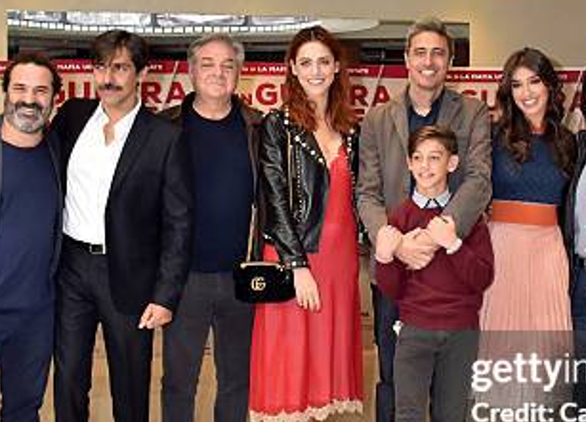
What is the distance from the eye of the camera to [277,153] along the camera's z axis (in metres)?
3.83

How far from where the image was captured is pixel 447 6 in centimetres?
754

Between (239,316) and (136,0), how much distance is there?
12.0 ft

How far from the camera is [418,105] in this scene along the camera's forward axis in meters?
3.87

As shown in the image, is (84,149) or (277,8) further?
(277,8)

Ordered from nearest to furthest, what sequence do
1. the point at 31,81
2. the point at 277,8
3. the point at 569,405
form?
the point at 31,81 → the point at 569,405 → the point at 277,8

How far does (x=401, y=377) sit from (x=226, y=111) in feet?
3.66

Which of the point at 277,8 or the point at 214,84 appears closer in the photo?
the point at 214,84

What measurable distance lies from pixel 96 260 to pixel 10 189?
1.22 ft

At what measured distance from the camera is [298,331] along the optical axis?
3904 millimetres

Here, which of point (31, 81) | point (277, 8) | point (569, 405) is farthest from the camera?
point (277, 8)

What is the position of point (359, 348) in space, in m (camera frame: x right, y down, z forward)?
(0.24, 0.49, 4.05)

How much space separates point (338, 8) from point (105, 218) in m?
4.00

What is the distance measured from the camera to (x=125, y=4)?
23.6 ft

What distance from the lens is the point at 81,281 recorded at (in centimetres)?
382

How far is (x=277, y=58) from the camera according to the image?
7.27 meters

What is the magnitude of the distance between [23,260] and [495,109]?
1.69 meters

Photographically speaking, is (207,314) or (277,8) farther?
(277,8)

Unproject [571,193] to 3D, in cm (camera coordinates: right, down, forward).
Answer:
(99, -6, 397)

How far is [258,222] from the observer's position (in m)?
3.93

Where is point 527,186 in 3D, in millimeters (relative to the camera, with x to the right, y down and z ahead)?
(819, -87, 3919)

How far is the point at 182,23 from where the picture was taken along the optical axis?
723 cm

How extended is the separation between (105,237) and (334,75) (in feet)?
3.10
